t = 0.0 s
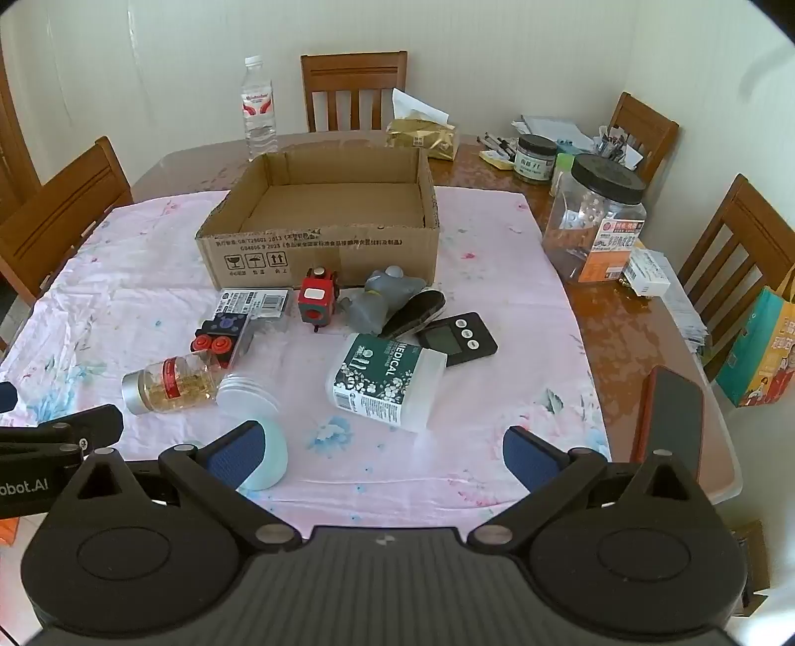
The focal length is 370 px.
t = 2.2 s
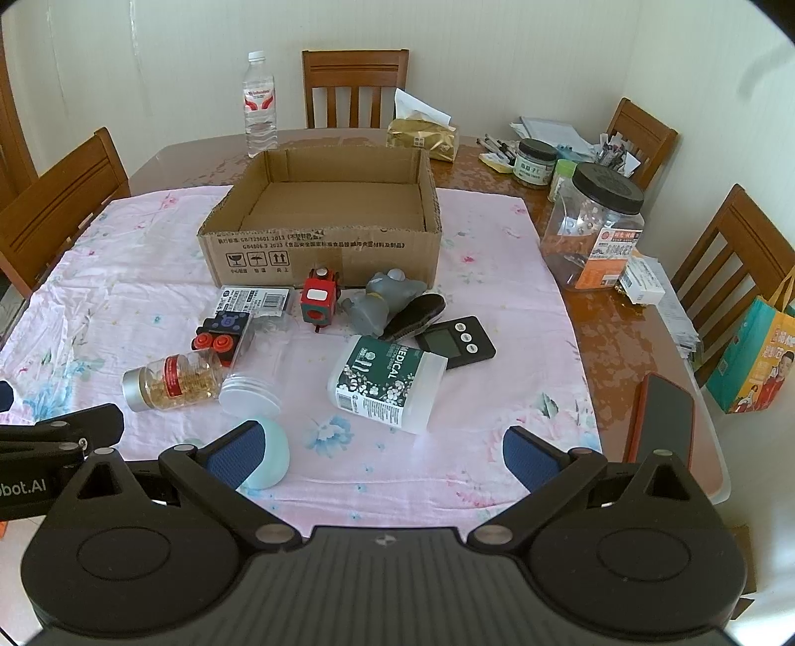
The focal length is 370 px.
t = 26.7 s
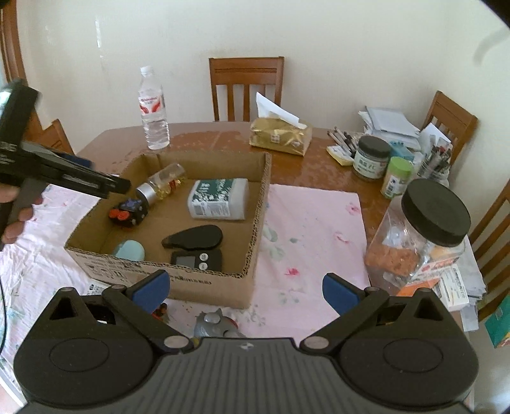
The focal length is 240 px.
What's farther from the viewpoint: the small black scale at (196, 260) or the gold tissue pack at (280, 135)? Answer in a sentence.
Between the small black scale at (196, 260) and the gold tissue pack at (280, 135), the more distant from the lens is the gold tissue pack.

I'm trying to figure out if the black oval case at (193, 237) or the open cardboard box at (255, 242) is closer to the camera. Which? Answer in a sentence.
Weighing the black oval case at (193, 237) against the open cardboard box at (255, 242) for camera distance, the nearer is the open cardboard box.

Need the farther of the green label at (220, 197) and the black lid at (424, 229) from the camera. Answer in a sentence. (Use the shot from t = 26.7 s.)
Between the green label at (220, 197) and the black lid at (424, 229), the one lying at greater depth is the green label.

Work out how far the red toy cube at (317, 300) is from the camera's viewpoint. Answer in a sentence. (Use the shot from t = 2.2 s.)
Relative to the camera, the red toy cube at (317, 300) sits at a depth of 0.325 m.

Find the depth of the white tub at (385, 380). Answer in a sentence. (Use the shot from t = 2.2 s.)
Seen from the camera, the white tub at (385, 380) lies at a depth of 0.280 m.

